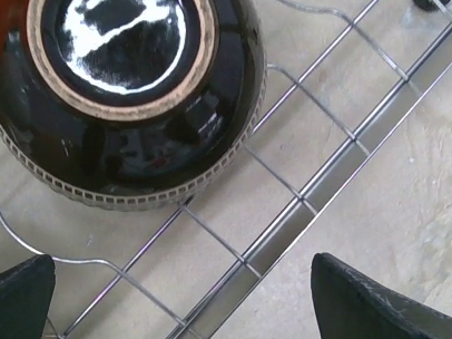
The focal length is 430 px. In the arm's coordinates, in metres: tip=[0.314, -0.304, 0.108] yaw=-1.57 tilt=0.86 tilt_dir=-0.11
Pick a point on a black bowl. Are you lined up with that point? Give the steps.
Black bowl: at (123, 54)
Where the gripper would land if lowered straight down: (168, 239)
Gap right in the picture: about -0.019 m
Gap up in the picture: about 0.064 m
Picture right, in the arm's axes = (cos(yaw), sin(yaw)) = (cos(-1.57), sin(-1.57)) = (0.001, -1.000)
Picture up, in the arm's axes = (-sin(yaw), cos(yaw)) = (1.000, 0.001)
Move = gap right * picture right + gap up * picture up = -0.019 * (0.001, -1.000) + 0.064 * (1.000, 0.001) = (0.064, 0.019) m
New position = tip + move = (0.314, -0.304) + (0.064, 0.019) = (0.378, -0.285) m
Length of the move = sqrt(0.064^2 + 0.019^2) = 0.067 m
Lined up (within 0.02 m)? 0.067 >= 0.02, so no
